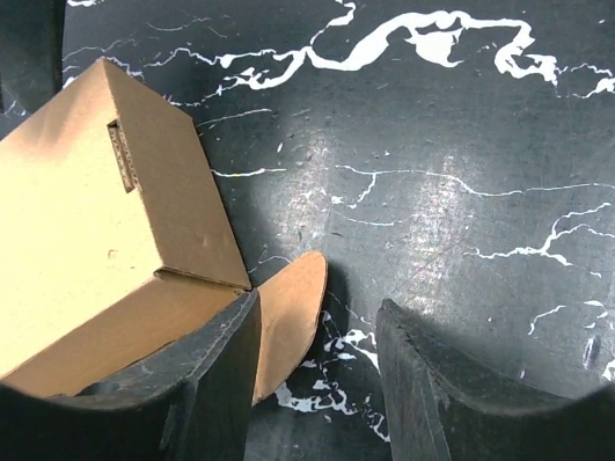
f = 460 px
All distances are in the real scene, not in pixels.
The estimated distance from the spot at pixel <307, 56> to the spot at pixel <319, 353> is 12.4 centimeters.
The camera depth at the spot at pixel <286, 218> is 18.2 centimeters.
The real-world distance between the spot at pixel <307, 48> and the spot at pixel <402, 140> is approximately 6.4 centimeters.
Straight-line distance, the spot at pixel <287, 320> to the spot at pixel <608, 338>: 9.8 centimeters.
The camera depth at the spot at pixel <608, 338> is 12.8 centimeters.
